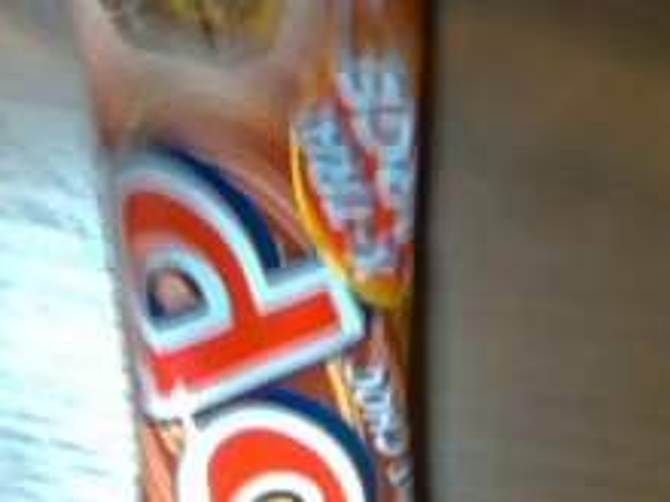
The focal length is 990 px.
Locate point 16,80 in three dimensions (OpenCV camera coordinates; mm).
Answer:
(-44, -23, 135)

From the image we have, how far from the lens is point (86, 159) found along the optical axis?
0.455 feet

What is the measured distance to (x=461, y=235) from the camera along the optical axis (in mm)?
140

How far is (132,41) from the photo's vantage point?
11.5 cm

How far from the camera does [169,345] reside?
126 mm

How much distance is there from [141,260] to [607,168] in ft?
0.210

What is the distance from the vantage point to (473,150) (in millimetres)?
136

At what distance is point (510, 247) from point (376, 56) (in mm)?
38

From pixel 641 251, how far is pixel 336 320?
4.6 centimetres

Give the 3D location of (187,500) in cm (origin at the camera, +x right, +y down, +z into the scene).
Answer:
(-2.0, 3.3, 13.2)

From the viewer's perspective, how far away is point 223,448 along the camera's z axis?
5.10 inches

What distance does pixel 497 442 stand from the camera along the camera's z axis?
15.2 centimetres

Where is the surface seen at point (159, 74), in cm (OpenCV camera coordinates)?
(-2.1, -2.1, 11.6)

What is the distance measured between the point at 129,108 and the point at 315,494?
56 millimetres

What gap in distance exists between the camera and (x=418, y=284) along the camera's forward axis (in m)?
0.143

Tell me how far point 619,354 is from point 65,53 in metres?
0.090

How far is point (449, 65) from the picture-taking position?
132 millimetres
